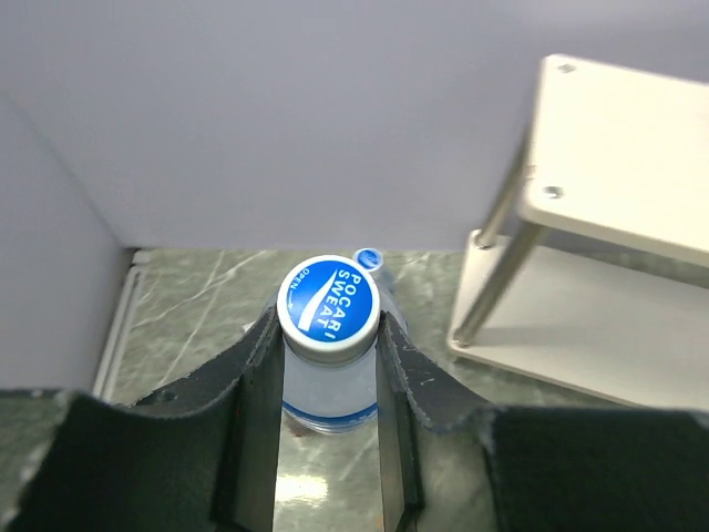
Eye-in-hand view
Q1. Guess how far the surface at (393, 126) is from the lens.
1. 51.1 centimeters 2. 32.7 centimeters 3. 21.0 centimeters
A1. 1.

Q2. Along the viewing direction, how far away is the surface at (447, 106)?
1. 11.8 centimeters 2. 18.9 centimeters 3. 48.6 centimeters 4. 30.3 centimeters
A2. 3.

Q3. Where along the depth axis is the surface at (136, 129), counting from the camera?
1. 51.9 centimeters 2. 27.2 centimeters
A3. 1.

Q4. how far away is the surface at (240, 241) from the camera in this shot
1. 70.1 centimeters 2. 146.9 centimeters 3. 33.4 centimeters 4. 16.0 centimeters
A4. 1.

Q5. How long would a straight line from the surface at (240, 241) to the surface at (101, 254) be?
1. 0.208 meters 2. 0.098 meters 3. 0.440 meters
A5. 1.

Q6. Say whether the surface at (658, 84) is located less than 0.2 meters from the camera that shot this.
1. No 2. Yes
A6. 1.

